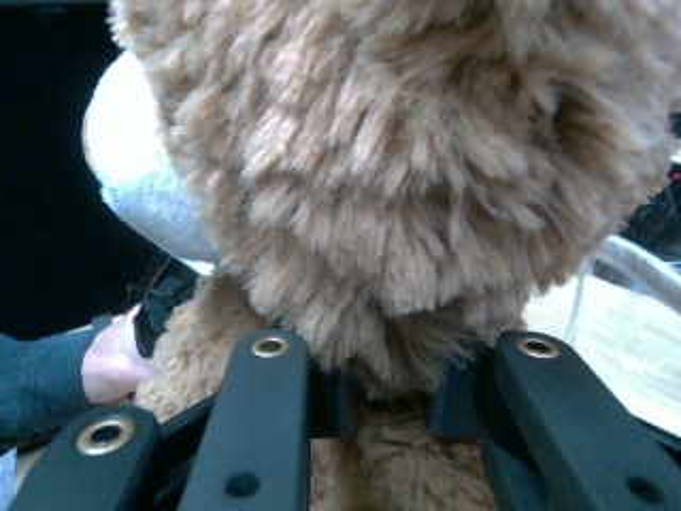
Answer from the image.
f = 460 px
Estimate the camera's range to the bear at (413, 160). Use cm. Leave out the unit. 5.9
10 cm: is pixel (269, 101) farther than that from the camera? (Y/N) N
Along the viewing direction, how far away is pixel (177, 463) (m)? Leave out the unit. 0.067
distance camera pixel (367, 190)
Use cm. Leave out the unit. 6.2
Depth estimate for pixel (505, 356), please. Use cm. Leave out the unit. 7.3
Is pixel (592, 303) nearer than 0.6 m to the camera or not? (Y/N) Y
